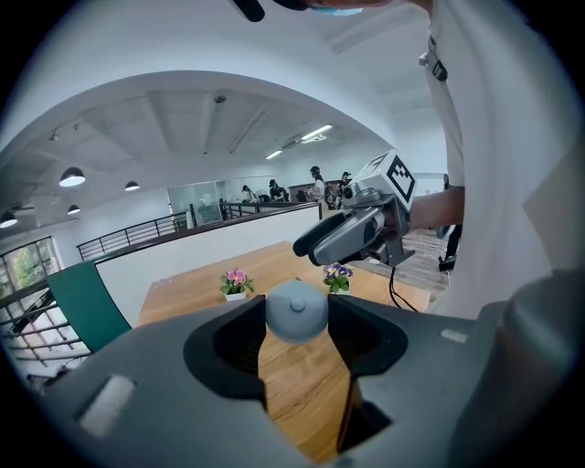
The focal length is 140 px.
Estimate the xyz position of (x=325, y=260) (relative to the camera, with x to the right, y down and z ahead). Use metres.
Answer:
(0.032, 0.031, 0.140)

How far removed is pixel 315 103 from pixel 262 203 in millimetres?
1762

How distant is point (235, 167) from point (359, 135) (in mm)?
5075

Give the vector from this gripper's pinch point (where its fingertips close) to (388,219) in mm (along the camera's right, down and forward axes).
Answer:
(110, -67, 44)

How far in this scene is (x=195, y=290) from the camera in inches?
21.50

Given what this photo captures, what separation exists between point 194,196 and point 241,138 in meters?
2.951

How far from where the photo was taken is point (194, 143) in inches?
158.53

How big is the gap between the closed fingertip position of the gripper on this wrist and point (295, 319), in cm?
2.5

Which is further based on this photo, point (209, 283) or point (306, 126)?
point (306, 126)

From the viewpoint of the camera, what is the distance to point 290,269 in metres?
0.704

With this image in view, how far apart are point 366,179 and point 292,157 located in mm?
6841

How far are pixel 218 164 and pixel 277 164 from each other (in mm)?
2753

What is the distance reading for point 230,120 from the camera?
3.246 meters

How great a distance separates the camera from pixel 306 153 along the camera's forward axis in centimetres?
551.6

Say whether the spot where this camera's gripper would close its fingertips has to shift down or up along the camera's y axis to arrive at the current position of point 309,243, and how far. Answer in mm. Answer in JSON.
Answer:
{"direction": "up", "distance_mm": 35}

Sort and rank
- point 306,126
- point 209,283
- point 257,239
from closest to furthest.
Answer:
1. point 209,283
2. point 257,239
3. point 306,126

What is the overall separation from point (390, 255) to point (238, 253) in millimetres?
922

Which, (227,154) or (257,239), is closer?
(257,239)

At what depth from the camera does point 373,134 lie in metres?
2.078

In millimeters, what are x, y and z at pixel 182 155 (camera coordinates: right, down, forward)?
(-4374, -2897, 4066)

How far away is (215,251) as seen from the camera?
2.665ft

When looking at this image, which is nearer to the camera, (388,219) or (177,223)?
(388,219)

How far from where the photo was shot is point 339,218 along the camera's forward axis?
201 mm

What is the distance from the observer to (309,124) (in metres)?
4.016

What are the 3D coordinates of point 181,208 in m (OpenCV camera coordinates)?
(-4.457, -0.845, 4.473)

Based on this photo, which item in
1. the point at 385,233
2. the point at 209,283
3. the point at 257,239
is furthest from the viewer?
the point at 257,239

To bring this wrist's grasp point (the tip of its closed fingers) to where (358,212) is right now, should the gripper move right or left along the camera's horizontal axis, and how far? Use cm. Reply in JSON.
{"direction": "right", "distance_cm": 7.3}
